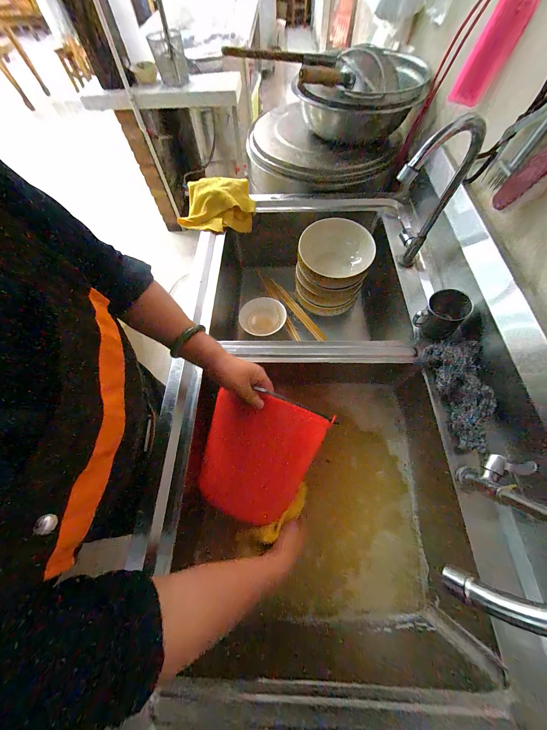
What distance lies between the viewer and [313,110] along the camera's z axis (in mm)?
724

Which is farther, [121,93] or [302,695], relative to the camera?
[121,93]

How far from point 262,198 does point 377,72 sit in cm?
45.2

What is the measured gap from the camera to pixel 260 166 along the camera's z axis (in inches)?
31.24

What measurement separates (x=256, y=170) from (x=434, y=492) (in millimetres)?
1065

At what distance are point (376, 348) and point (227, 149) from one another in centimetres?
193.4

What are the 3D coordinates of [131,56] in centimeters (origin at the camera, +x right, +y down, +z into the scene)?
(-74.5, -161.3, 123.5)

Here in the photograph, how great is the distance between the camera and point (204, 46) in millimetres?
1392

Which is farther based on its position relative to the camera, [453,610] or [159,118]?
[159,118]

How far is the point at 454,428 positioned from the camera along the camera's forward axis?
1.346 feet

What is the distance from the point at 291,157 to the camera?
2.655 feet

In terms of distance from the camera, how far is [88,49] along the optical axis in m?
1.11

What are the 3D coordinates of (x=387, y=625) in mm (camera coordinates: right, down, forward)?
(202, 462, 420)

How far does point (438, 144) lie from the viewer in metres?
0.35

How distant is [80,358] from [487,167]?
2.567 ft

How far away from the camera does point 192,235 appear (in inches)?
74.94

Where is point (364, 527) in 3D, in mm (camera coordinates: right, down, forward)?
(194, 346, 502)

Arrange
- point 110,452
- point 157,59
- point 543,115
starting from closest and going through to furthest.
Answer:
1. point 110,452
2. point 543,115
3. point 157,59

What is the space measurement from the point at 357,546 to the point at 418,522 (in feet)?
0.45

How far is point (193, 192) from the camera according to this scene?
0.65 metres

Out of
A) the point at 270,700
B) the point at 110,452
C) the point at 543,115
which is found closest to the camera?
the point at 110,452

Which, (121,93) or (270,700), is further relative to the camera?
(121,93)

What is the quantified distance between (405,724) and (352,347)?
0.51m
